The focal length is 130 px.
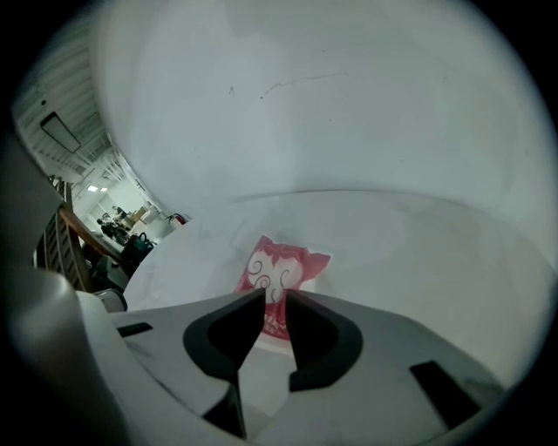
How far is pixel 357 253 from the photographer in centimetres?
13.4

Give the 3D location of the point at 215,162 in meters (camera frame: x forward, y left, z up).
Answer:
(0.321, 0.172, 0.164)

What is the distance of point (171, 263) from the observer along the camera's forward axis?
0.220m

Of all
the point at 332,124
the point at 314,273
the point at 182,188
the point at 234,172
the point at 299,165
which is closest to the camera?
the point at 314,273

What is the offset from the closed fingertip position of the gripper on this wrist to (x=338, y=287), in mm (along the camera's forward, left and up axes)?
(11, -69, -15)

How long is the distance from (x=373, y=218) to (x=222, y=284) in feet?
0.739

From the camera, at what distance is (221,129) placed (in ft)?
0.765

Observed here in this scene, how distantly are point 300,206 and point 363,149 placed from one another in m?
0.131

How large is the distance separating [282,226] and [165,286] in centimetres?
24.8

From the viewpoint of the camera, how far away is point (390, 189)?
6.73 inches

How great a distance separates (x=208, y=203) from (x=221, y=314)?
575 mm

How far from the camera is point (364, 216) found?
16.3 centimetres

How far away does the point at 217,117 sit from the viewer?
0.696 ft

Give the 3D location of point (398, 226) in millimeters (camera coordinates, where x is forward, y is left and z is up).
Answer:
(134, -156, -7)

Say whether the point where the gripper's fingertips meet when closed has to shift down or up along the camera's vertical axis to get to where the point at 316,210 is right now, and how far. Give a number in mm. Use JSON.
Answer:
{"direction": "up", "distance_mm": 71}

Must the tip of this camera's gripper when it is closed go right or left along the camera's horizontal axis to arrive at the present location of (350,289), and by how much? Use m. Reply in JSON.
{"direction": "right", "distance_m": 0.080}

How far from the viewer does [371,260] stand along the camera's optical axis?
0.123m

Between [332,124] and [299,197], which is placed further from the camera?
[299,197]

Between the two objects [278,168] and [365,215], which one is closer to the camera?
[365,215]

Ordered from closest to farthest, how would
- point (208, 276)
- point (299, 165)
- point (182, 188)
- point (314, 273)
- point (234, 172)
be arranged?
point (314, 273), point (208, 276), point (299, 165), point (234, 172), point (182, 188)

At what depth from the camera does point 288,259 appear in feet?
0.410

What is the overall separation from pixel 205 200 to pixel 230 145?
0.369m

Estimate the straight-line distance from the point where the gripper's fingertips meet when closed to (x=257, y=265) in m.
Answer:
0.032

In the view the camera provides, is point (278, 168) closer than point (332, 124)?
No

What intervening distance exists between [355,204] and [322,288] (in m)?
0.135

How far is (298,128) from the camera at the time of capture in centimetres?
17.6

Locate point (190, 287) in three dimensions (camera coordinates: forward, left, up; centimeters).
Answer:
(16.8, 13.7, -10.4)
